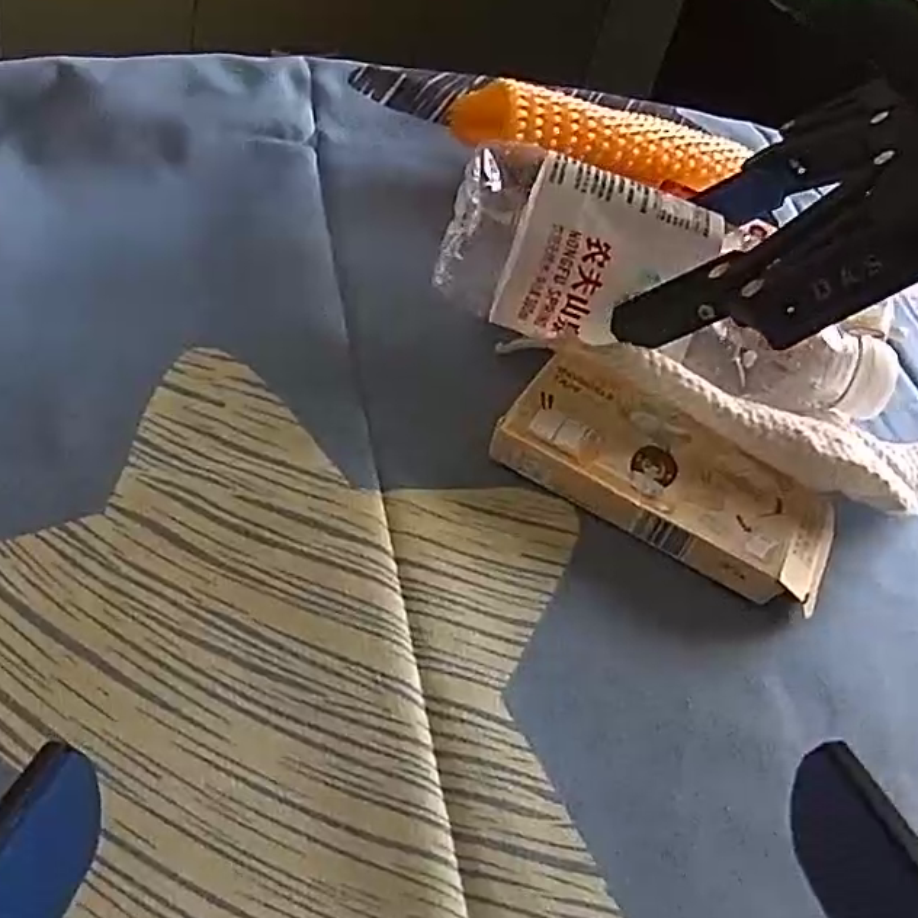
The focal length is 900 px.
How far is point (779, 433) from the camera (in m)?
0.280
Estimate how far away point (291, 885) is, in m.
0.192
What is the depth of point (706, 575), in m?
0.270
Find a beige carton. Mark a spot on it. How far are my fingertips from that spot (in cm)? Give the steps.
Where the fingertips would meet: at (441, 746), depth ≈ 13.1 cm
Beige carton: at (584, 435), depth ≈ 28.2 cm
Forward = object depth - fingertip depth = 28.2 - 13.1 = 15.1 cm
Right of the fingertips ≈ 4.5 cm
Down from the fingertips ≈ -6.0 cm
Straight-line distance = √(forward² + right² + down²) = √(15.1² + 4.5² + (-6.0)²) = 16.9 cm
